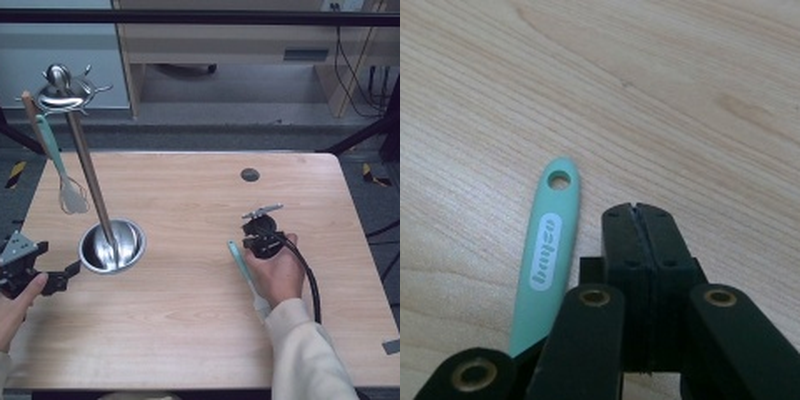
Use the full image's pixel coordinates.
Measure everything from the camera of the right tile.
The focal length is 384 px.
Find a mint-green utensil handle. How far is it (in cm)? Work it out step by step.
Location: (547, 256)
Edge pixels: (524, 255), (569, 263)
Size in the image = sqrt((569 - 524)^2 + (263 - 255)^2) = 46 px
True size ≈ 1.4 cm
Depth = focal length * true size / size in the image = 384 * 1.4 / 46 = 11.7 cm
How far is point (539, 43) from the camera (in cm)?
15.2
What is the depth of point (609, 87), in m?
0.15
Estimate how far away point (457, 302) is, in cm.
11.9
